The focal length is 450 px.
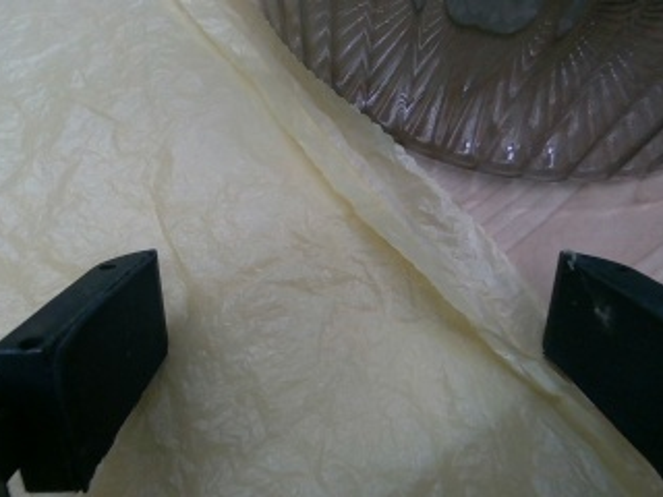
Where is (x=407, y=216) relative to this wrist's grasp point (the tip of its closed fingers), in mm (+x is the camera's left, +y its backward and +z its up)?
(-15, -3, 16)

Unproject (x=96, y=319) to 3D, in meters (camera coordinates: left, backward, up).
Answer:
(0.035, -0.066, -0.011)

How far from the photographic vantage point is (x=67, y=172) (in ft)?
0.393

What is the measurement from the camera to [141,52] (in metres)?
0.143

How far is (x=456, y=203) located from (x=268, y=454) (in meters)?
0.076

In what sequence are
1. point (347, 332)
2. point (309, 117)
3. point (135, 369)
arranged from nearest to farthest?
point (135, 369) → point (347, 332) → point (309, 117)

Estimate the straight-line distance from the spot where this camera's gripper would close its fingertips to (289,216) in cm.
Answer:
2.3

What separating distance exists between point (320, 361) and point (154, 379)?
3.5 cm

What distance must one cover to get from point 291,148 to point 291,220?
0.024 meters

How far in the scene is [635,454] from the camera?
0.083 metres

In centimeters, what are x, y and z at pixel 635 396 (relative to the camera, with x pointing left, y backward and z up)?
(-4.7, -7.1, -2.3)

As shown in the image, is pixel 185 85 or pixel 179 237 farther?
pixel 185 85

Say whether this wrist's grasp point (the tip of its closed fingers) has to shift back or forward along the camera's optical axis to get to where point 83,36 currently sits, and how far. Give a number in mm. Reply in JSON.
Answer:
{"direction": "forward", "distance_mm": 31}

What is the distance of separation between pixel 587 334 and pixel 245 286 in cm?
7.1

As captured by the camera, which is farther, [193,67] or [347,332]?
[193,67]

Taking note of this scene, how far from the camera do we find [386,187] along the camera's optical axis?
0.121 meters

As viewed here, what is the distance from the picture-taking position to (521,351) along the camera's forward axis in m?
0.091

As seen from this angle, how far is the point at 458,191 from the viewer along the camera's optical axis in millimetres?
121

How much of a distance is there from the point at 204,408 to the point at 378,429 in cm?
3.7

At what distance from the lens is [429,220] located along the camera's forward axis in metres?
0.117

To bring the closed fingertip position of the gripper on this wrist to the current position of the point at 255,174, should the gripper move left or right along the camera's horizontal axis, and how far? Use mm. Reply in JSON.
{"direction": "left", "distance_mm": 25}

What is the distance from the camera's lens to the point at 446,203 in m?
0.117

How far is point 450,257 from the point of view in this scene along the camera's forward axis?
112 mm

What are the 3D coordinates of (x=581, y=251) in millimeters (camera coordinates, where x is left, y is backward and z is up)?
(-63, -116, -1)

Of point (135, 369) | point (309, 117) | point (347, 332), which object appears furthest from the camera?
point (309, 117)
